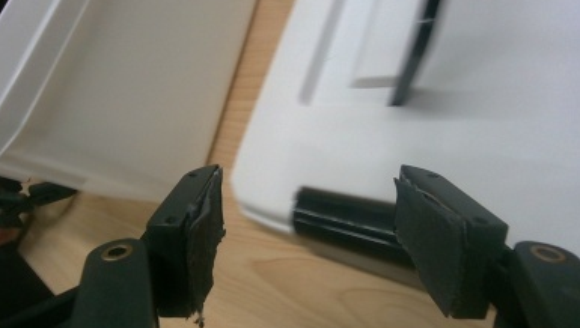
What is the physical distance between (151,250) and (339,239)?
0.304 feet

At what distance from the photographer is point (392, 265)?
136 millimetres

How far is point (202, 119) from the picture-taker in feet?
0.807

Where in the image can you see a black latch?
[347, 221]

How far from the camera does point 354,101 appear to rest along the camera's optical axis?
6.63 inches

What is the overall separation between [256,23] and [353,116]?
0.170 metres

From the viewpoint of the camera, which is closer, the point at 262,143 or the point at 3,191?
the point at 262,143

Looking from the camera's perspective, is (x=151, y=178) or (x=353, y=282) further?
(x=151, y=178)

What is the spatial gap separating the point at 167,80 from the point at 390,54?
0.469ft

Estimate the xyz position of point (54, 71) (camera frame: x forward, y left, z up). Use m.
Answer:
(0.158, 0.116, 0.046)

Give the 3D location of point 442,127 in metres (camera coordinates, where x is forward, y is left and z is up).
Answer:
(0.139, -0.064, 0.015)

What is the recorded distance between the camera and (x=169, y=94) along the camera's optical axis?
221 millimetres

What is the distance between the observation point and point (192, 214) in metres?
0.072

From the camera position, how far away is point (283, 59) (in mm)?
210

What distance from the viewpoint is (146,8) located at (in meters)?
0.204

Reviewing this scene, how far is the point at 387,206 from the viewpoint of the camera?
13.6cm

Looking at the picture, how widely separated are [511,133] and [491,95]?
0.061 ft

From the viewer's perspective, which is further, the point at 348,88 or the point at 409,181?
the point at 348,88
